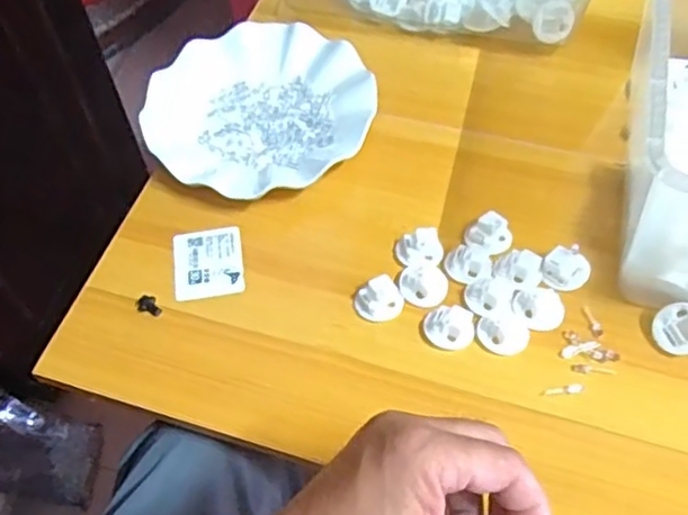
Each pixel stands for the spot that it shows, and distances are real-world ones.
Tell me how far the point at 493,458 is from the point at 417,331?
0.602 ft

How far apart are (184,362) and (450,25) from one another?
377 millimetres

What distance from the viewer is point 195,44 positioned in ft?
1.996

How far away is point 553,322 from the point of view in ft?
1.522

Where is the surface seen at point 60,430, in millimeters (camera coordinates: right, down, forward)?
(-370, 225, 874)

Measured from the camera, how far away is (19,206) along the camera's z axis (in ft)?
2.555

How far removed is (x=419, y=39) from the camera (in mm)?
639

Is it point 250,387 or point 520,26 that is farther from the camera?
point 520,26

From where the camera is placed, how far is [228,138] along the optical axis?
0.571m

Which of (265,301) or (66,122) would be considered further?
(66,122)

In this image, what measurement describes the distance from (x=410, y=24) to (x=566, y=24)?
132mm

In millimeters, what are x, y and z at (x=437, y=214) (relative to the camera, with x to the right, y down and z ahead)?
(69, -31, 527)

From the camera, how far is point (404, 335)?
1.524 feet

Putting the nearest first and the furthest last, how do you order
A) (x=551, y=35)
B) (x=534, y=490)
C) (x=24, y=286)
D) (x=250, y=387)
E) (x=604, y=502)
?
(x=534, y=490) < (x=604, y=502) < (x=250, y=387) < (x=551, y=35) < (x=24, y=286)

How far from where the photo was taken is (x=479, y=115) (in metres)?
0.664

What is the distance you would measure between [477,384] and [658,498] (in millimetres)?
123

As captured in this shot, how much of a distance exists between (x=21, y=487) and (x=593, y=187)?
0.772 metres

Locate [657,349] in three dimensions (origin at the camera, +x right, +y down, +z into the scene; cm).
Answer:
(20.1, 6.0, 45.0)

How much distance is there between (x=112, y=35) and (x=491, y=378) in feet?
3.924

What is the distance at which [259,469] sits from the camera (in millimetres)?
441

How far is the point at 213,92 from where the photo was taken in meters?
0.600

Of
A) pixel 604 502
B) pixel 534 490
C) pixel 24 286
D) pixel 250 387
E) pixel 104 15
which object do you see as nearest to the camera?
pixel 534 490

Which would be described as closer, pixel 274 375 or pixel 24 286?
pixel 274 375
